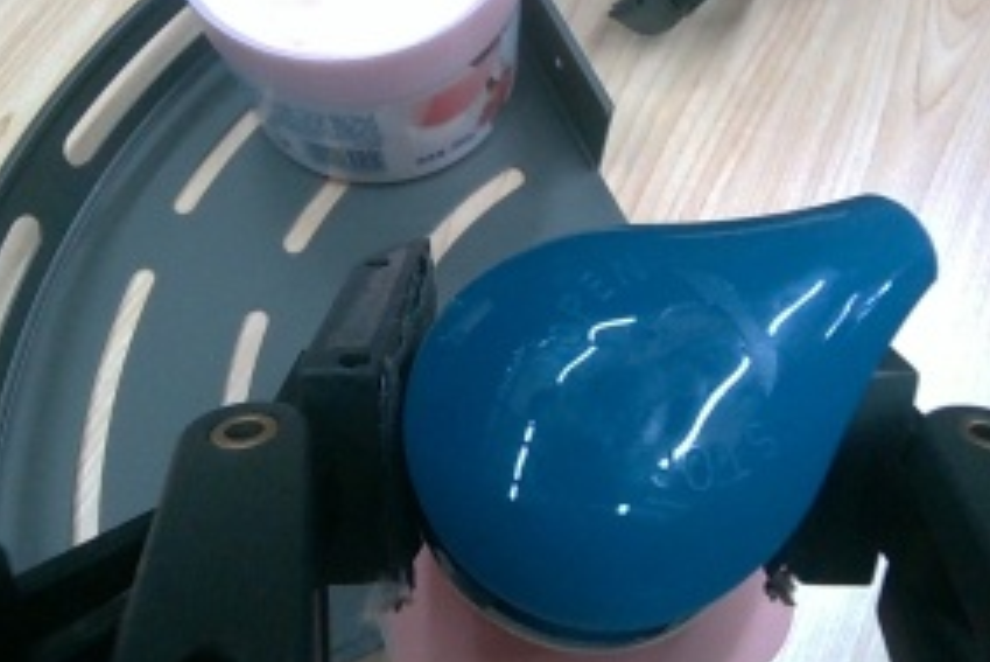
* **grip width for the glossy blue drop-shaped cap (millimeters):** 46
